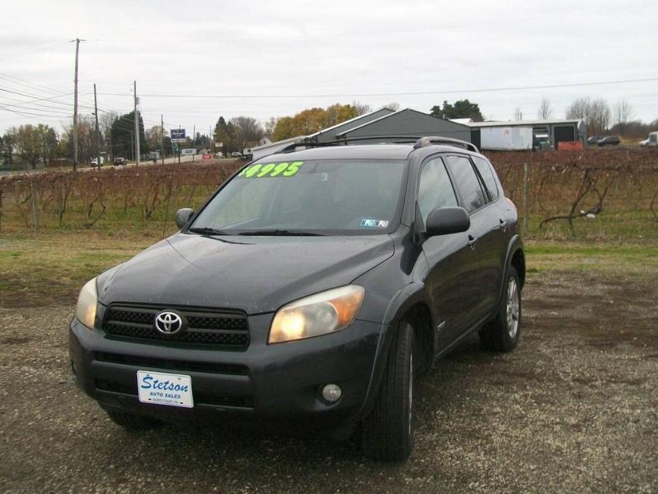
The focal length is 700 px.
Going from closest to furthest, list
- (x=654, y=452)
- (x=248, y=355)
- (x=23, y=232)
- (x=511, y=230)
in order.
(x=248, y=355) → (x=654, y=452) → (x=511, y=230) → (x=23, y=232)

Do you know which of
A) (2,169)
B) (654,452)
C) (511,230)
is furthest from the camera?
(2,169)

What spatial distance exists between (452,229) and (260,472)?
67.1 inches

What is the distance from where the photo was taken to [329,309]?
125 inches

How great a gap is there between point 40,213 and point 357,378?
22482 millimetres

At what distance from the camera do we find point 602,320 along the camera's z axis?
6.70 metres

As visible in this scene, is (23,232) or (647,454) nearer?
(647,454)

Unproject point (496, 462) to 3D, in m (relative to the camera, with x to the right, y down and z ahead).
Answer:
(0.85, 1.09, 3.54)

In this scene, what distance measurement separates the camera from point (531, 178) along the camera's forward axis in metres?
20.3

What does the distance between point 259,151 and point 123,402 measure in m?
49.5

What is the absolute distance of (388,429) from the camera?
3373 millimetres

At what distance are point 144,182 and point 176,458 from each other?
742 inches

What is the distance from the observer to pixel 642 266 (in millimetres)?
9967

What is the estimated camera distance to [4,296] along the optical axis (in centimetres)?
821

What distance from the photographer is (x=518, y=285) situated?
242 inches

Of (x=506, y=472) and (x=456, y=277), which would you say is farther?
(x=456, y=277)

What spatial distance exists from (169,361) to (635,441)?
251 centimetres

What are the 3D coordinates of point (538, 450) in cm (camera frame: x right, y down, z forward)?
(110, 107, 366)

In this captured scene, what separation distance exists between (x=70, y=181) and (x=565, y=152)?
3239cm

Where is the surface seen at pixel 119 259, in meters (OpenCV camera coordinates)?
(-3.49, 0.21, 11.65)

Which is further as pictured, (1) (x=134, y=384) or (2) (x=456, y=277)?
(2) (x=456, y=277)

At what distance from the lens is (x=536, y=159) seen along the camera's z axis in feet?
100

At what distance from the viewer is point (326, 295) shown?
10.6 feet
